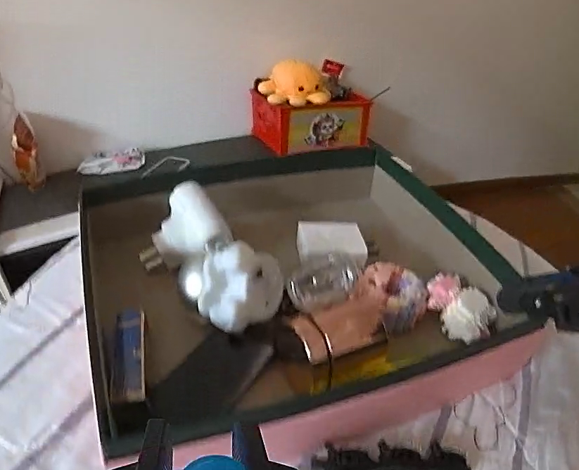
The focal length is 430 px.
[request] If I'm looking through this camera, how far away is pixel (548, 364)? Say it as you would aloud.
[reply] Twenty-eight centimetres.
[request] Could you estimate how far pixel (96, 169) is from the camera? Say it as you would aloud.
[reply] One hundred fifteen centimetres.
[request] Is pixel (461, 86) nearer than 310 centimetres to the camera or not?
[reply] Yes.
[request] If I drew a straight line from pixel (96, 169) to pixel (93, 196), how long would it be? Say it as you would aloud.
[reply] Ninety-two centimetres.
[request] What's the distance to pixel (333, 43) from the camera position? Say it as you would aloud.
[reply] One hundred thirty-eight centimetres.
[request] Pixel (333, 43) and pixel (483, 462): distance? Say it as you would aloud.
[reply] One hundred forty-one centimetres.
